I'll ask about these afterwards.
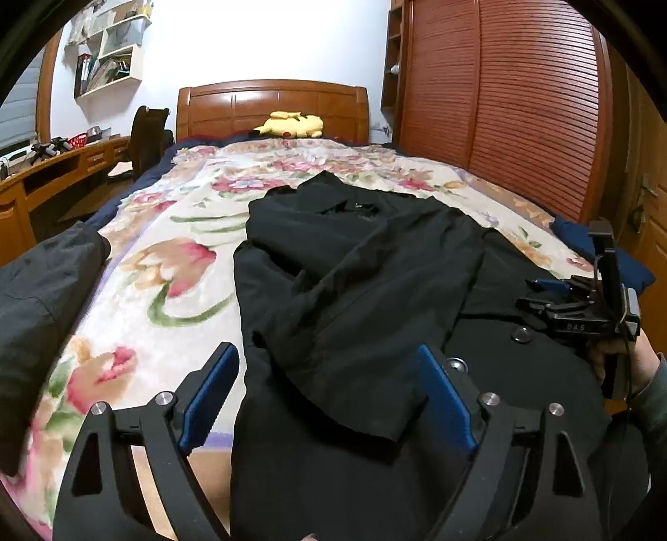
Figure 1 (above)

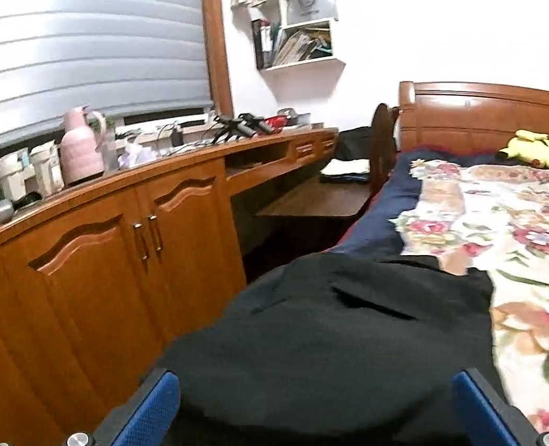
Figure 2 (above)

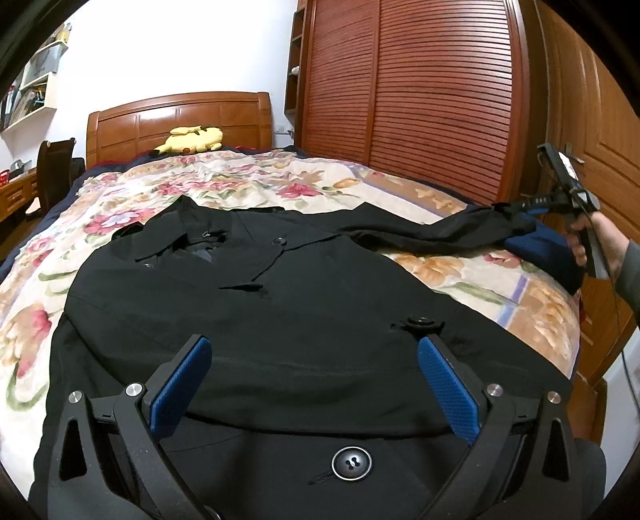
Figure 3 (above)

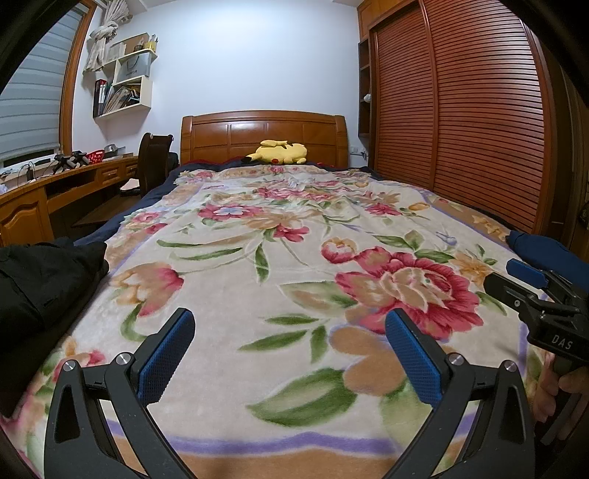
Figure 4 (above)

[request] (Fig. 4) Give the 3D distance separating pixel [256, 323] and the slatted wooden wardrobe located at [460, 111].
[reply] A string stretched from pixel [256, 323] to the slatted wooden wardrobe located at [460, 111] would measure 1.250 metres.
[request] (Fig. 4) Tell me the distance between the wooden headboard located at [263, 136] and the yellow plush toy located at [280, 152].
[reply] Measured point to point, the wooden headboard located at [263, 136] and the yellow plush toy located at [280, 152] are 0.254 metres apart.
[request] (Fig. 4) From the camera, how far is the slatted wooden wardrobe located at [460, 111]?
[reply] The camera is separated from the slatted wooden wardrobe located at [460, 111] by 0.729 metres.
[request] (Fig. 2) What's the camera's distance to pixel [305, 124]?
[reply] The depth of pixel [305, 124] is 2.126 metres.
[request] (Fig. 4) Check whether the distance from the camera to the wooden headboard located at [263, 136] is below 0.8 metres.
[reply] No.
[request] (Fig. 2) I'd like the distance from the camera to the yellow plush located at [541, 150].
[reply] The scene depth at the yellow plush located at [541, 150] is 1.233 metres.
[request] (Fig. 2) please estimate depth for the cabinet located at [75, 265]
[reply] Along the camera's viewing axis, the cabinet located at [75, 265] is 0.608 metres out.
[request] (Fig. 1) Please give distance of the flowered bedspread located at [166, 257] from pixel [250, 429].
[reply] The real-world distance between the flowered bedspread located at [166, 257] and pixel [250, 429] is approximately 0.280 metres.
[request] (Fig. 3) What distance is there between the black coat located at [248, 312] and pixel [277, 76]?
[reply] A straight line from the black coat located at [248, 312] to pixel [277, 76] would be 2.025 metres long.
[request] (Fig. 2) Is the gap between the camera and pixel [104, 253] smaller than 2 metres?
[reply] Yes.
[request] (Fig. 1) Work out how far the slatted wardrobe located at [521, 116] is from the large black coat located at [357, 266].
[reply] Between the slatted wardrobe located at [521, 116] and the large black coat located at [357, 266], the distance is 1.132 metres.
